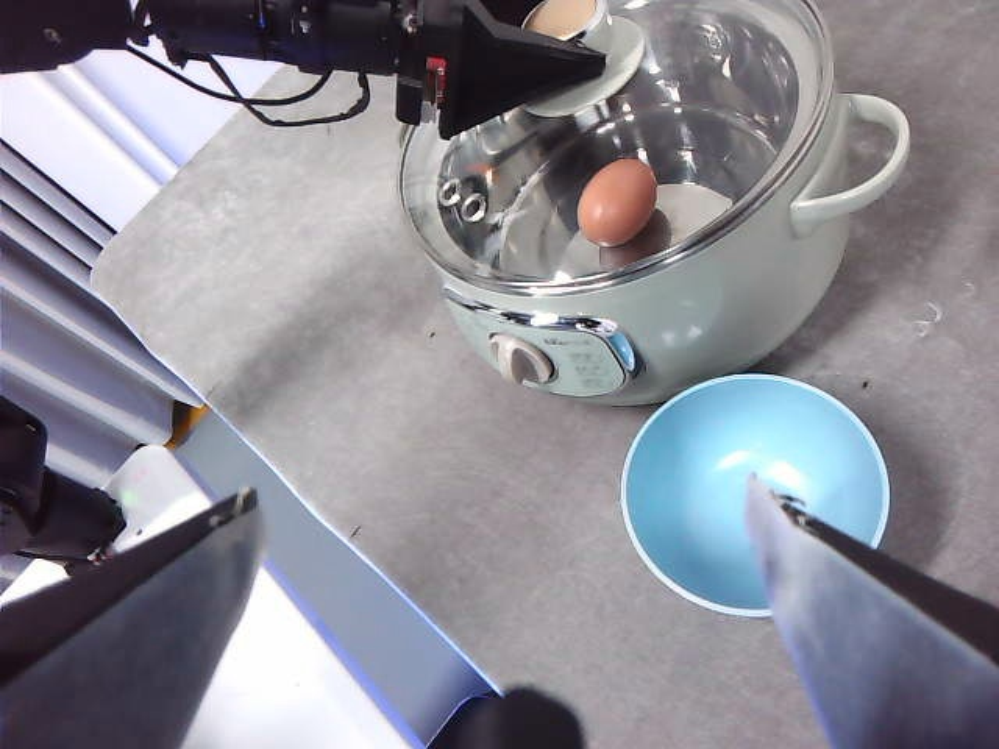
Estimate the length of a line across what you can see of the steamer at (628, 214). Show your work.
Real span ≈ 22.1 cm
Endpoints: (458, 324), (833, 83)
Span in pixels = √((833 − 458)² + (324 − 83)²) = 446 px
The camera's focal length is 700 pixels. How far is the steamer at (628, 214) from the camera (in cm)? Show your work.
Distance from the camera = focal length × real span ÷ span in pixels = 700 × 22.1 ÷ 446 = 34.7 cm
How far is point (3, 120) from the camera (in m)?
1.343
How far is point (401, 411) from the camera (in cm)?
51.4
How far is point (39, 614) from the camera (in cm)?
8.3
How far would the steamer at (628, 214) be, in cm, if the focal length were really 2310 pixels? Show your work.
Distance from the camera = focal length × real span ÷ span in pixels = 2310 × 22.1 ÷ 446 = 114.5 cm
